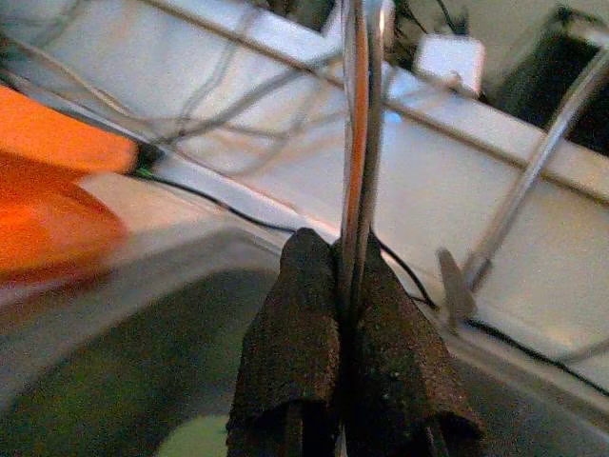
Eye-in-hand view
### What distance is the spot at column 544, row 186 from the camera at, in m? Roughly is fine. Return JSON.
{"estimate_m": 0.43}

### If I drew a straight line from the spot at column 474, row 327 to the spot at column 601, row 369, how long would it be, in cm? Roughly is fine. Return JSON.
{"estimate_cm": 16}

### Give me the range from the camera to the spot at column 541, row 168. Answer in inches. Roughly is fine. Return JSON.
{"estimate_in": 15}

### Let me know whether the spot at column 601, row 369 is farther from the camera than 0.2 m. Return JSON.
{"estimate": true}

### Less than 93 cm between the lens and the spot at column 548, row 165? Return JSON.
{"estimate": true}

